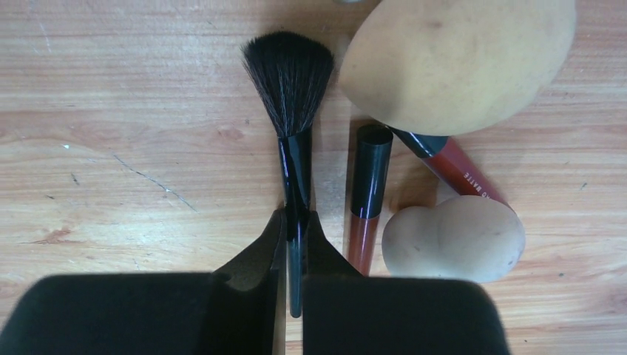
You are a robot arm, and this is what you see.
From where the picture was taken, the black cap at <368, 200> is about 0.13 meters away.
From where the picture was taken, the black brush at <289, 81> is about 0.10 meters away.
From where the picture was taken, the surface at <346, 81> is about 0.07 meters away.
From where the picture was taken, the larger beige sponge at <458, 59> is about 0.06 meters away.
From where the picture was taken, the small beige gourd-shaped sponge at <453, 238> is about 0.11 meters away.
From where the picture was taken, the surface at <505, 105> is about 0.07 meters away.
